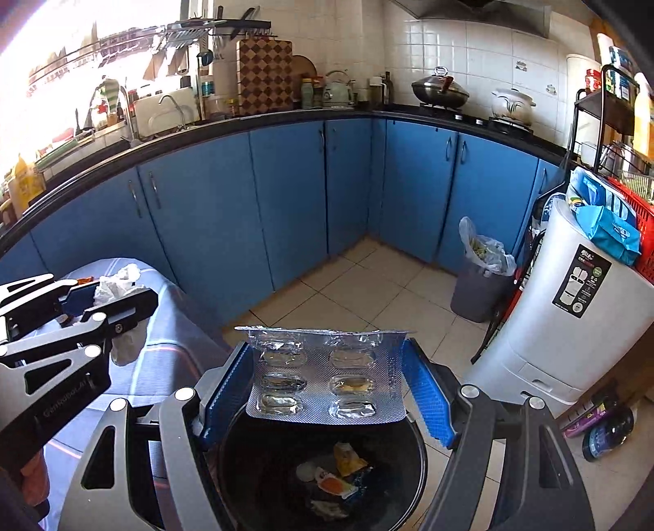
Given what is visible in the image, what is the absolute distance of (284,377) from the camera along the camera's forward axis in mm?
117

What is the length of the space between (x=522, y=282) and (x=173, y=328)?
81.1cm

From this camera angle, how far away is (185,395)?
6.9cm

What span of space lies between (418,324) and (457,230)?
1.633ft

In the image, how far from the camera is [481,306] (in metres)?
0.941

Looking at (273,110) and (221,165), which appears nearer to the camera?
(221,165)

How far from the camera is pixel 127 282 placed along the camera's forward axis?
0.122 metres

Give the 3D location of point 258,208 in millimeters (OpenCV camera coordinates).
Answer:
(-248, -252, 872)

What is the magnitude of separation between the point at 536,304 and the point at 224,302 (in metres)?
1.001

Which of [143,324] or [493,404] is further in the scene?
[143,324]

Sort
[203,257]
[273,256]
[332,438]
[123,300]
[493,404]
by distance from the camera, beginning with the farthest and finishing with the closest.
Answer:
[273,256] > [203,257] > [332,438] > [123,300] > [493,404]

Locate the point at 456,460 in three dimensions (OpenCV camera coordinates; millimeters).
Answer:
(33, 46, 45)

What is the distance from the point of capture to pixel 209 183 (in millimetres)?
678

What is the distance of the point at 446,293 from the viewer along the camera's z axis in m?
1.157

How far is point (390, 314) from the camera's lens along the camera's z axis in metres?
1.077

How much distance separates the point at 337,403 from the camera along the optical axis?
10.9cm

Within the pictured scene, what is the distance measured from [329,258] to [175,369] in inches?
45.87
